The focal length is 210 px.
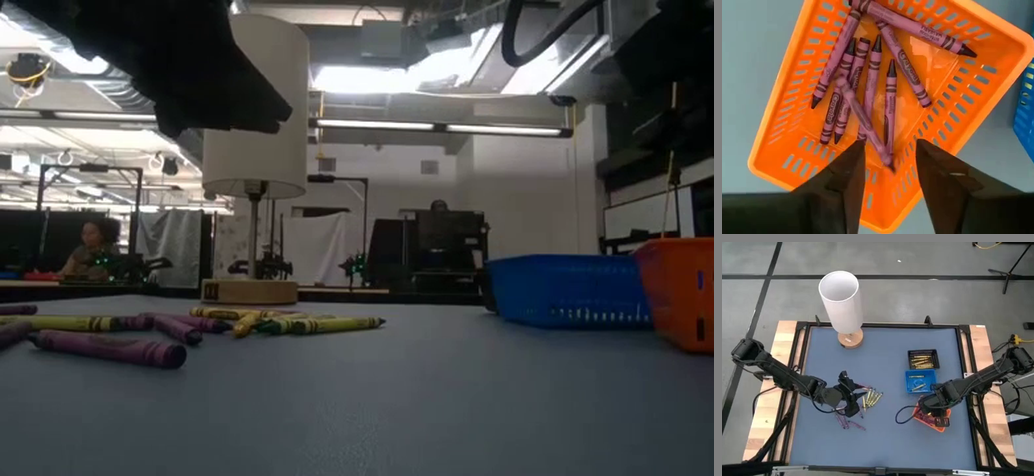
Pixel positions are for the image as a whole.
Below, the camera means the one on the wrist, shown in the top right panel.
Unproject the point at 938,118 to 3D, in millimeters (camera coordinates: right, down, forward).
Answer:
(43, 1, 155)

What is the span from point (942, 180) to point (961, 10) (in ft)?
0.264

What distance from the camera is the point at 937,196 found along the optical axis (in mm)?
80

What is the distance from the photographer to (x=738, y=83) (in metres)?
0.177

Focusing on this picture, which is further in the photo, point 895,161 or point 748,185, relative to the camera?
point 748,185

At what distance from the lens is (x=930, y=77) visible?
0.166 meters

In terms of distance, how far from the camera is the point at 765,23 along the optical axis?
0.521ft

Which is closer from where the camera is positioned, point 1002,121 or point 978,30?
point 978,30

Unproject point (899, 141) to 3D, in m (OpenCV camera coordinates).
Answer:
(0.019, 0.021, 0.186)

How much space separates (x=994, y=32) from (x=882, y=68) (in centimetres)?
8.0

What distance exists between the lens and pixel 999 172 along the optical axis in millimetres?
191

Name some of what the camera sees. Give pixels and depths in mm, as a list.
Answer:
- orange tray (786, 153): 163 mm

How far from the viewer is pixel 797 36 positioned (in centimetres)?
10.9

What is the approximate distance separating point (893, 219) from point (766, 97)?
0.143 m

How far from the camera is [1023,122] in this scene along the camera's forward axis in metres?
0.156

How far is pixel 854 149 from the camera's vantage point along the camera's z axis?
0.091 meters

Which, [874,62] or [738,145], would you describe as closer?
[874,62]

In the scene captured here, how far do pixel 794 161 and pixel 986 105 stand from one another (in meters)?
0.138
